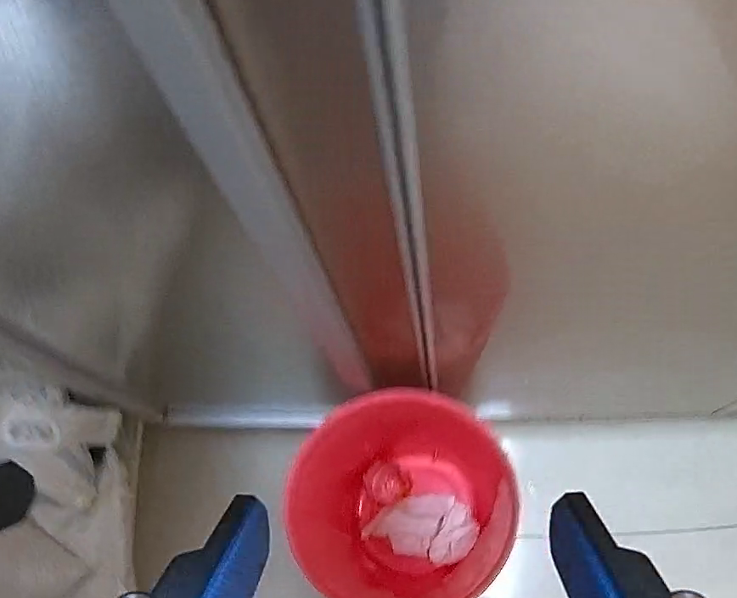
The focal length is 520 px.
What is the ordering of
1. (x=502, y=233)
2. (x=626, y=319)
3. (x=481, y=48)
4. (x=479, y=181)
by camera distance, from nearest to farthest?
1. (x=481, y=48)
2. (x=479, y=181)
3. (x=502, y=233)
4. (x=626, y=319)

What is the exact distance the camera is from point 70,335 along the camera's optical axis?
0.370 metres

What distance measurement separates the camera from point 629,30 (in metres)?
0.114

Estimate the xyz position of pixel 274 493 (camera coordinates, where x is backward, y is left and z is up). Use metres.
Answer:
(-0.653, 0.129, -0.255)

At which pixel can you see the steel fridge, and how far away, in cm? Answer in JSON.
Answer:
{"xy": [271, 130], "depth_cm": 16.8}

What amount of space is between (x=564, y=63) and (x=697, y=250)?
139mm

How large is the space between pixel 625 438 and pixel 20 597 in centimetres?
75.3

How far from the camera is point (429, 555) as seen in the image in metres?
0.538

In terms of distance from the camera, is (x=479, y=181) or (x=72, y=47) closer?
(x=72, y=47)

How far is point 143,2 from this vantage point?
0.108 m

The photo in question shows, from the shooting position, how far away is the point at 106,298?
30.2 cm

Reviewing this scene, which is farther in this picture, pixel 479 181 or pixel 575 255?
pixel 575 255

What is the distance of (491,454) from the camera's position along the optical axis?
440 millimetres

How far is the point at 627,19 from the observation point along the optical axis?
0.363 ft

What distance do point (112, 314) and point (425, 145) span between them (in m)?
0.254

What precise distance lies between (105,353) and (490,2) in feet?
1.340

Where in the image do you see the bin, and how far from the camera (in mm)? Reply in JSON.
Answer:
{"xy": [403, 508], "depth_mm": 557}

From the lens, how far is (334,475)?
0.504m

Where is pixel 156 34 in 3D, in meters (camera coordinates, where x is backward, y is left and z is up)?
(-0.119, 0.057, 0.072)
